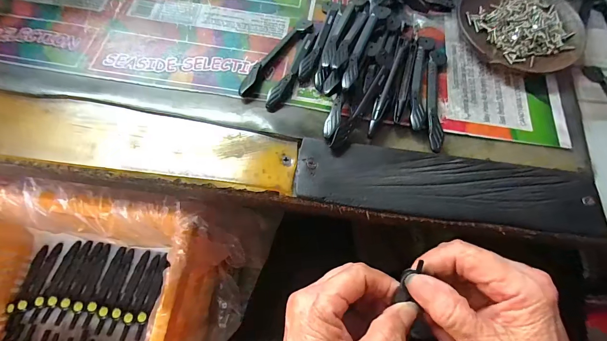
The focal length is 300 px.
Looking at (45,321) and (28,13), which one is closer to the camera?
(28,13)

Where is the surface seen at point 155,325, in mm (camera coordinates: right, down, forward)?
(-152, 160, 310)

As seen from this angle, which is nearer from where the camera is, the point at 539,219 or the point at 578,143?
the point at 539,219

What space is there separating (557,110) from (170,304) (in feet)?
1.379

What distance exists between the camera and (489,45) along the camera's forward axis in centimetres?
28.6

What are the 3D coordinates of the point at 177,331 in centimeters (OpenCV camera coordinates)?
(-14.9, 19.0, 35.6)

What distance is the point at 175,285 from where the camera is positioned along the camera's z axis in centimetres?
32.7

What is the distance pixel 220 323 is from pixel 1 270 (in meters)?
0.352

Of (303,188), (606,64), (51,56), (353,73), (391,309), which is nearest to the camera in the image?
(391,309)

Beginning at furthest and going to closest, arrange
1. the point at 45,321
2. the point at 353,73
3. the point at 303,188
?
the point at 45,321
the point at 353,73
the point at 303,188

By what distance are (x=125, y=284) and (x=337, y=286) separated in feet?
1.537

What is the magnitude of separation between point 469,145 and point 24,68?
382 mm

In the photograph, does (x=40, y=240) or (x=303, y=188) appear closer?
(x=303, y=188)

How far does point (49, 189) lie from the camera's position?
36.2 centimetres

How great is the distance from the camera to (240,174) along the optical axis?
0.741ft

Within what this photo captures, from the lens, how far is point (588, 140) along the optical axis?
0.261 metres

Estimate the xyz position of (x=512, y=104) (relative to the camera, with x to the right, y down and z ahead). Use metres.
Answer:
(0.186, -0.059, 0.268)

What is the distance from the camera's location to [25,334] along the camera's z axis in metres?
0.473

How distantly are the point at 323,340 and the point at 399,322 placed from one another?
5.0 centimetres

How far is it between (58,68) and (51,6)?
0.085 meters

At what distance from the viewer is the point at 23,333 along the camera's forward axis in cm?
47.6

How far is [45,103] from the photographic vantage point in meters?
0.243

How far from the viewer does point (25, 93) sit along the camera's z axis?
24.3cm
